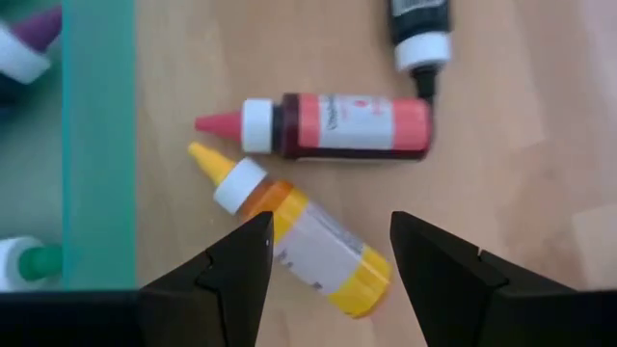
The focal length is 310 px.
Input: Depth to the wooden counter at [540, 125], please. A rough figure will do. Say it as you would aloud.
Output: eight inches
Input: From the camera, how far is the red squeeze bottle at [338, 125]? A rough figure will do. Say it as you would aloud.
Output: six inches
Input: Measure how far the red squeeze bottle at [338, 125] and the wooden counter at [540, 125] are from each other. A rough figure will do. Say it as you would aloud.
Output: five inches
Input: Camera distance of the yellow plastic squeeze bottle at [295, 240]? A rough figure will do. Say it as you would aloud.
Output: six inches
Input: distance from camera to the point at [564, 266]? A rough figure will do. Say it as you would aloud.
Output: eight inches
Input: Give me the depth of the point at [342, 212]. A rough figure will do. Say it as you would aloud.
Output: seven inches
